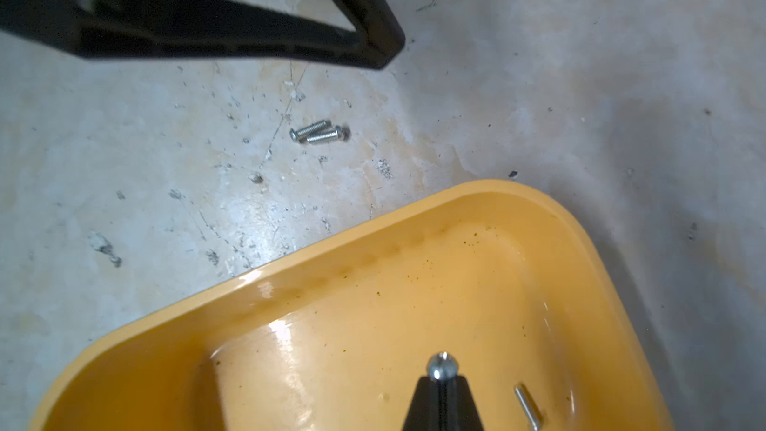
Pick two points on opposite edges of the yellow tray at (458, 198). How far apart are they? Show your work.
Real span ≈ 22.3 cm
Edges: (99, 340), (638, 340)
Span in pixels = 638 − 99 = 539 px
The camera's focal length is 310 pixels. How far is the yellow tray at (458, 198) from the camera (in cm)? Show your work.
Depth = focal length × real span / span in pixels = 310 × 22.3 / 539 = 12.8 cm
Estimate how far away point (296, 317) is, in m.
0.193
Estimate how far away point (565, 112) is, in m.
0.222
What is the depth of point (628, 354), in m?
0.132
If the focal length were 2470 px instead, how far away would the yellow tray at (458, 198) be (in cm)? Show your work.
Depth = focal length × real span / span in pixels = 2470 × 22.3 / 539 = 102.2 cm
